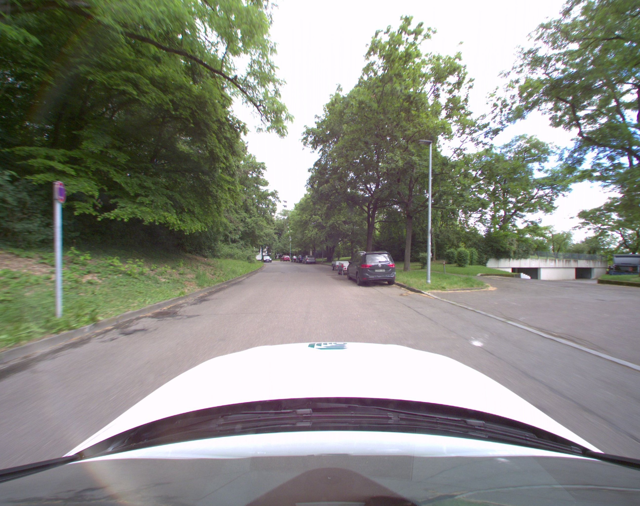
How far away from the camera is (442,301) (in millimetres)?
7211

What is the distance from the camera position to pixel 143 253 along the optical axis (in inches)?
470

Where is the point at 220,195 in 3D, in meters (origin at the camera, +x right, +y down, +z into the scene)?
(-5.19, -2.75, 11.98)

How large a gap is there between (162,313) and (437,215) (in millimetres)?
22221

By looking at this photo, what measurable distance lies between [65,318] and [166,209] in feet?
19.3

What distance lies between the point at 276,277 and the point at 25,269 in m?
11.2

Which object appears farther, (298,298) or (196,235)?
(196,235)

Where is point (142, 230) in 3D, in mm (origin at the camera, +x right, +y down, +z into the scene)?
(-10421, -1160, 13674)

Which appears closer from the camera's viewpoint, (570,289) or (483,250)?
(570,289)

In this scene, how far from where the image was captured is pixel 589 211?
67.7 feet

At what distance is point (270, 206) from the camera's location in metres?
36.9

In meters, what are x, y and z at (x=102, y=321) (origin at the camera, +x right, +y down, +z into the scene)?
(-4.78, 1.47, 5.15)

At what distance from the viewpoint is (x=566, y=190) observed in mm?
27306

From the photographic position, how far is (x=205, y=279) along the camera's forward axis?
36.1 ft

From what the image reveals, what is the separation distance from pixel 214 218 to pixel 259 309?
8.93 metres

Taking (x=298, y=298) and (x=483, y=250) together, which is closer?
(x=298, y=298)

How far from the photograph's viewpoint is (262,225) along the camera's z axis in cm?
3170

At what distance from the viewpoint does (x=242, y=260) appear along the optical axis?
27.3 m

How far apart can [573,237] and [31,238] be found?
68.9 metres

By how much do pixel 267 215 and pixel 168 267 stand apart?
86.5ft

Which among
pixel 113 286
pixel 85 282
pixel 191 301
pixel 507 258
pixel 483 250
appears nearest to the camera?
pixel 85 282

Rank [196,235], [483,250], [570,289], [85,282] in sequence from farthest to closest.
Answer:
[483,250] → [196,235] → [570,289] → [85,282]

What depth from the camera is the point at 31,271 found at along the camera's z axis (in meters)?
5.86
